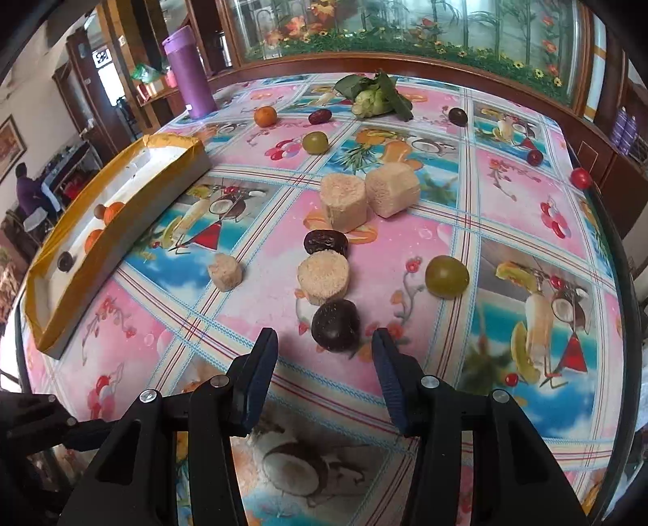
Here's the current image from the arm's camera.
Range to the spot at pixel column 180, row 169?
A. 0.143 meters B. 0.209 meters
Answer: B
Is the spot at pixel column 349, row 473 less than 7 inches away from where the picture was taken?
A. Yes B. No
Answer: A
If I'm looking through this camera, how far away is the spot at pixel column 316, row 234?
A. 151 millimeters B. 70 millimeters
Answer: A
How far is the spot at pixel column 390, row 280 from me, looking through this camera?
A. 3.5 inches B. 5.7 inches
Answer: B
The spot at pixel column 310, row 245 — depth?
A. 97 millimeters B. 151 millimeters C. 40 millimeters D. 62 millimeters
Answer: B
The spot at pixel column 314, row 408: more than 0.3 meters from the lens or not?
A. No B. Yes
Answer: A
